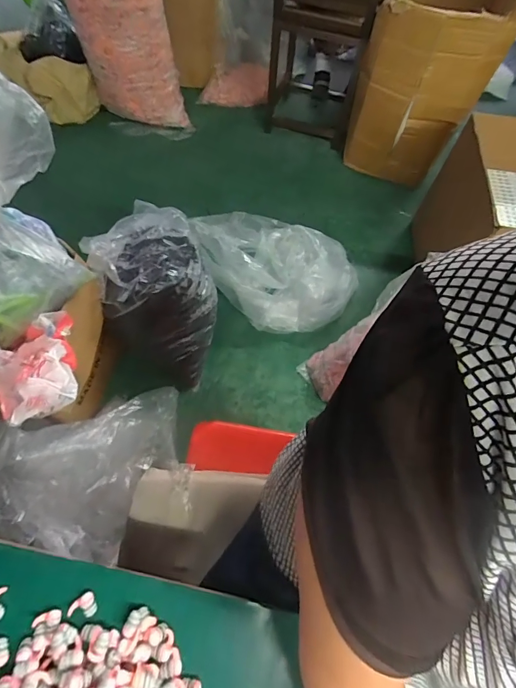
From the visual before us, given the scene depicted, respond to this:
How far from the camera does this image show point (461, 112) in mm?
1411

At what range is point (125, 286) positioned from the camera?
1.047 metres

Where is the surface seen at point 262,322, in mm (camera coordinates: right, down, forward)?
(17, -85, 1339)

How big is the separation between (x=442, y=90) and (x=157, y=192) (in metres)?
1.266

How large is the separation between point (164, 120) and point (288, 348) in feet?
4.598

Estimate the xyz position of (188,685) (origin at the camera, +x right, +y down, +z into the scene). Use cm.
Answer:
(-6.3, 30.8, 40.0)

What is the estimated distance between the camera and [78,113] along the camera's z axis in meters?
1.941

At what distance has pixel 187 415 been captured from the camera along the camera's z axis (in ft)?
4.037

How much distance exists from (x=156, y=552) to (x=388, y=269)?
1.317m

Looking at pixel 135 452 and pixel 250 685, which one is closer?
pixel 250 685

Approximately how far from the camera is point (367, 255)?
1588 millimetres

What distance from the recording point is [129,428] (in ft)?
3.456

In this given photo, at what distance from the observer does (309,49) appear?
1.951 m

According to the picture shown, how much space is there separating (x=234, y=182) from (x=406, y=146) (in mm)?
789

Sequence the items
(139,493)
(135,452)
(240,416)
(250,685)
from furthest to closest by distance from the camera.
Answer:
(240,416) → (135,452) → (139,493) → (250,685)

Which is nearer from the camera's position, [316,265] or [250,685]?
[250,685]

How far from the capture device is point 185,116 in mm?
1908

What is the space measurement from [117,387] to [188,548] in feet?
2.270

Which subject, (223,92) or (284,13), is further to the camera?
(223,92)

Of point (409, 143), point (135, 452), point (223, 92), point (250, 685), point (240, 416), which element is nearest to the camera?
point (250, 685)

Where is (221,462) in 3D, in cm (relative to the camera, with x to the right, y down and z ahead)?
(-6.3, 20.2, 71.6)

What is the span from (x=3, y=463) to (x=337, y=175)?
1.679 meters

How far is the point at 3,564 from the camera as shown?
42.5cm
